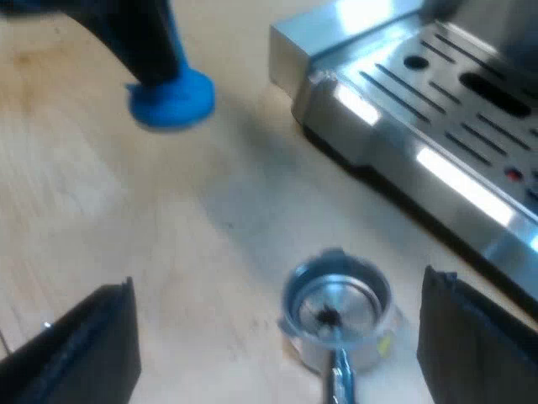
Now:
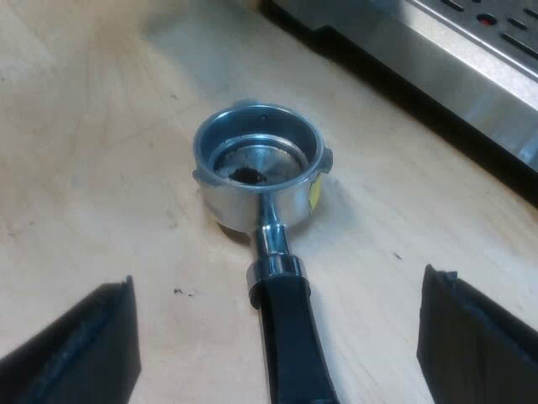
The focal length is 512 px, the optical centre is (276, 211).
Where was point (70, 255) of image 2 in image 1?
[146, 392]
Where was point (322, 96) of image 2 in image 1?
[362, 225]
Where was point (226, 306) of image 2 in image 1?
out of view
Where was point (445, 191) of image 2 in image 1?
hidden
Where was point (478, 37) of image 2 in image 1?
[505, 192]
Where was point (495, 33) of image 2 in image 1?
[522, 189]
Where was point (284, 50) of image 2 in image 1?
[327, 177]
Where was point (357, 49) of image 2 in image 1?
[394, 185]
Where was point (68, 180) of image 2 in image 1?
[142, 315]
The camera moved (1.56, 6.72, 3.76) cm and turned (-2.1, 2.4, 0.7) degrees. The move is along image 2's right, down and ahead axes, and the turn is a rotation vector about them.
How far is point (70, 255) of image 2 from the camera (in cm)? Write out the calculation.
Match in image 1: (146, 392)
Lens distortion: small
With the camera's turn undone = (146, 392) rotated by (2.1, -2.4, -0.7) degrees = (127, 375)
Parallax in y = 375 - 255 = 120 px
Pixels from centre = 375 - 211 = 164 px
Depth = (focal length * move down - pixels from centre * move ahead) / parallax = (512 * 6.72 - 164 * 3.76) / 120 = (3440.64 - 616.64) / 120 = 2824 / 120 = 23.5 cm
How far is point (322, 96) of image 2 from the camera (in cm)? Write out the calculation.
Match in image 1: (362, 225)
Lens distortion: small
With the camera's turn undone = (362, 225) rotated by (2.1, -2.4, -0.7) degrees = (340, 205)
Parallax in y = 205 - 96 = 109 px
Pixels from centre = 205 - 211 = -6 px
Depth = (focal length * move down - pixels from centre * move ahead) / parallax = (512 * 6.72 - (-6) * 3.76) / 109 = (3440.64 - (-22.56)) / 109 = 3463.2 / 109 = 31.8 cm
